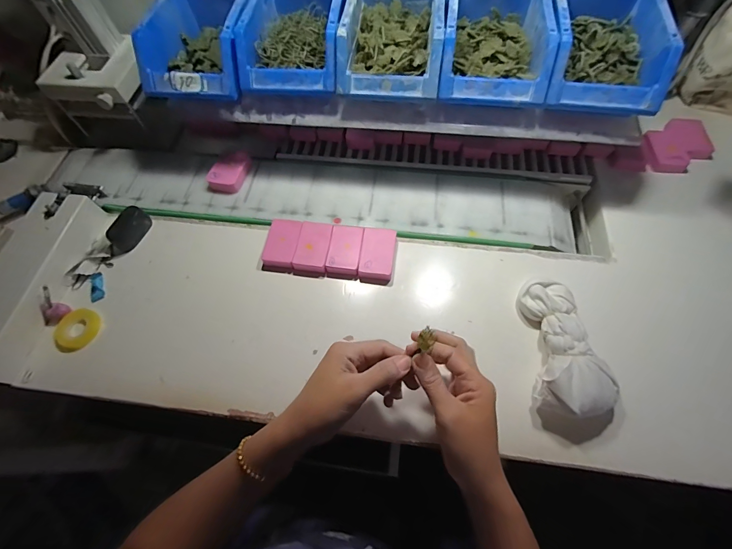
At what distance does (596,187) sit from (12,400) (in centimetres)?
101.2

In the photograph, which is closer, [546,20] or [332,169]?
[546,20]

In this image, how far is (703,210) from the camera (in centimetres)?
49.2

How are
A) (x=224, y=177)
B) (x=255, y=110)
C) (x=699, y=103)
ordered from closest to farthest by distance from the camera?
(x=255, y=110) < (x=224, y=177) < (x=699, y=103)

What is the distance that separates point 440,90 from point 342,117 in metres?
0.128

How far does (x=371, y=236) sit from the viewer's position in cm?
46.6

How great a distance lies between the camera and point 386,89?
41.5 centimetres

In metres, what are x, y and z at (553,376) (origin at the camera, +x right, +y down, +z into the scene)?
(0.193, 0.105, 0.350)

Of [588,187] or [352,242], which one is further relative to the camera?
[588,187]

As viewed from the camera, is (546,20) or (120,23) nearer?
(546,20)

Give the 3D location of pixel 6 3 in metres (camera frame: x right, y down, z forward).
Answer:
(-0.867, -0.654, 0.822)

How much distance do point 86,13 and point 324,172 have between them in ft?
1.272

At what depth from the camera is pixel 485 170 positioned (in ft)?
1.756

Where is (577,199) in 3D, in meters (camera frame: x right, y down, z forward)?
(0.332, -0.117, 0.535)

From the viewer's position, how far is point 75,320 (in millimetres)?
443

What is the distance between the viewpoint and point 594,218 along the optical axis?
0.512m

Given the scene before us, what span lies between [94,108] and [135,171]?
13.5 cm

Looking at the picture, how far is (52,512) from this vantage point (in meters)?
0.978

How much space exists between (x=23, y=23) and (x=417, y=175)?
98.5 cm

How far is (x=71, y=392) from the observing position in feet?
1.362

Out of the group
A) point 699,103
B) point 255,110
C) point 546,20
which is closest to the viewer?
point 546,20

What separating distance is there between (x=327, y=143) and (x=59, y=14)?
403 millimetres

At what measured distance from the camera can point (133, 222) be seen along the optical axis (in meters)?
0.483
